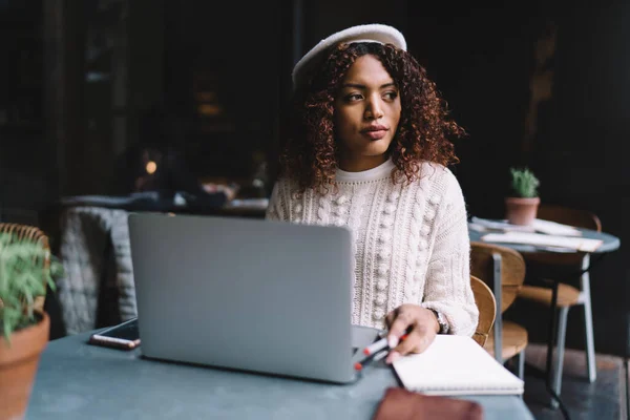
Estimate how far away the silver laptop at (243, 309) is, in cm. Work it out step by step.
Edges: (135, 290), (352, 304)
True span ≈ 31.0 cm
Apparent span = sqrt((352 - 135)^2 + (304 - 290)^2) = 217 px
Focal length ≈ 590 px
Depth = focal length * true span / apparent span = 590 * 31.0 / 217 = 84.3 cm
